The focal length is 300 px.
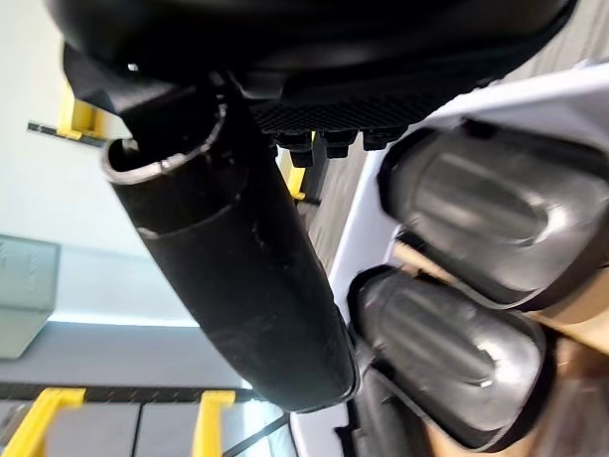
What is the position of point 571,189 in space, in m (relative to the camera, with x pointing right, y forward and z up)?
(0.188, 0.210, 0.028)

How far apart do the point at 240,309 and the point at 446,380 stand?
318 mm

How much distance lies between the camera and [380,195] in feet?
1.373

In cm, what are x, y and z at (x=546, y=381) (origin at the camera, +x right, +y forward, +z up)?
(19.1, 22.9, -12.1)

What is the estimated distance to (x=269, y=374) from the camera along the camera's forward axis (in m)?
0.074

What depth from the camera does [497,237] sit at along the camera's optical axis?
0.250 m

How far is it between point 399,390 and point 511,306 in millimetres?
191

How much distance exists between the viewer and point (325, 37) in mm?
47

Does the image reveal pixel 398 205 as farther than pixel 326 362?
Yes

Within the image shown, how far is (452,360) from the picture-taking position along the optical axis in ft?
0.988

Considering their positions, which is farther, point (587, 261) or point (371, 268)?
point (371, 268)

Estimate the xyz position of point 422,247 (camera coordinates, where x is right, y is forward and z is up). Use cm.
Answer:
(13.0, 32.7, -2.1)

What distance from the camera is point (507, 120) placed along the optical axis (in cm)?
25.7

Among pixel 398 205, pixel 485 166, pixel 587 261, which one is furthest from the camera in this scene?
pixel 398 205

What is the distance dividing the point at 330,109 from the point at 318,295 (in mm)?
41

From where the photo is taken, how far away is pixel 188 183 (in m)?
0.050

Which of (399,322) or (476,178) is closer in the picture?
(476,178)

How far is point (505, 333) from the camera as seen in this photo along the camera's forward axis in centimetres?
26.5

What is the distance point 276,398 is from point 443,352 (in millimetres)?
291

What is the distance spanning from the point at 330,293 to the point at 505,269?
0.742ft

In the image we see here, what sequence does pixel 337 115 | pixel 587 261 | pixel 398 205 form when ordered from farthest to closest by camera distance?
1. pixel 398 205
2. pixel 587 261
3. pixel 337 115

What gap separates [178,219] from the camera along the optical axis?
0.053 m

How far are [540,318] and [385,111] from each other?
25.7cm
